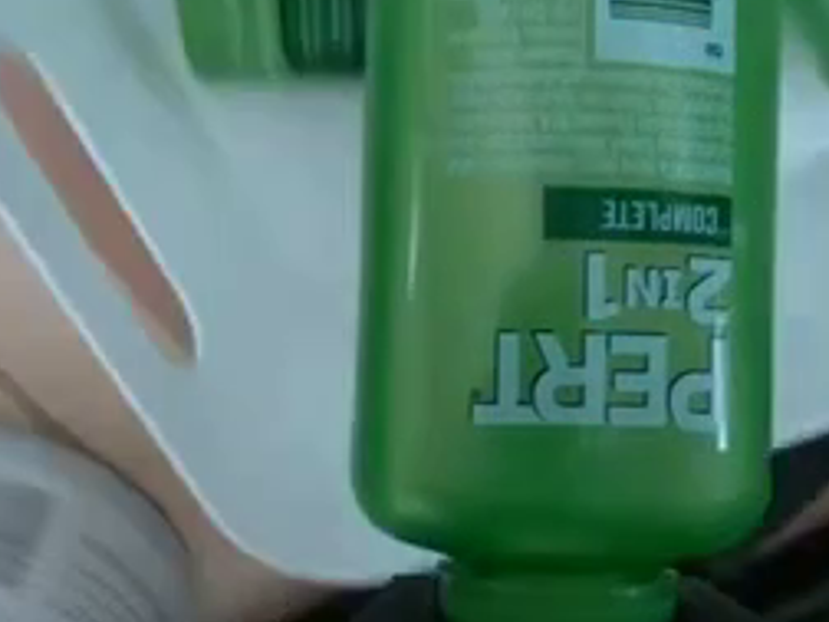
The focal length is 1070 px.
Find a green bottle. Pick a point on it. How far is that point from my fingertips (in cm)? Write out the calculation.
Where the fingertips would meet: pixel (554, 621), depth ≈ 10.9 cm
Green bottle: pixel (567, 281), depth ≈ 8.7 cm
Forward = object depth − fingertip depth = 8.7 − 10.9 = -2.2 cm
Right of the fingertips ≈ -0.1 cm
Down from the fingertips ≈ -3.1 cm
Distance = √(forward² + right² + down²) = √((-2.2)² + (-0.1)² + (-3.1)²) = 3.8 cm
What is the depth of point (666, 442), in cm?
8.8
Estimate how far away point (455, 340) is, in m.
0.088
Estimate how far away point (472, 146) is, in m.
0.088
